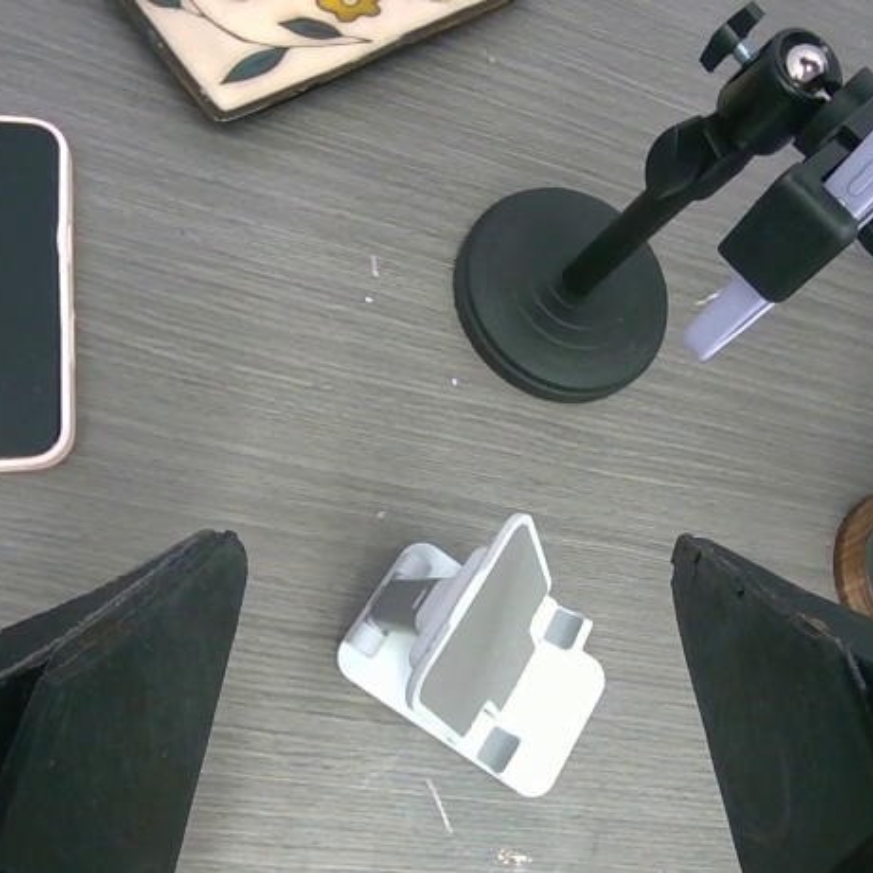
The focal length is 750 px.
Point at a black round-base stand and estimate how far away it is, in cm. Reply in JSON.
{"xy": [561, 345], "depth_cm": 35.1}
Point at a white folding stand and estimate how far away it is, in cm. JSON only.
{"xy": [464, 648], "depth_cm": 21.6}
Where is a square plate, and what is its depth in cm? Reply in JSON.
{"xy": [247, 55], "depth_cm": 34.1}
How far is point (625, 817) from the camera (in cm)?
33.1
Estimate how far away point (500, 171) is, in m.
0.384
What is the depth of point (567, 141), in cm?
40.1
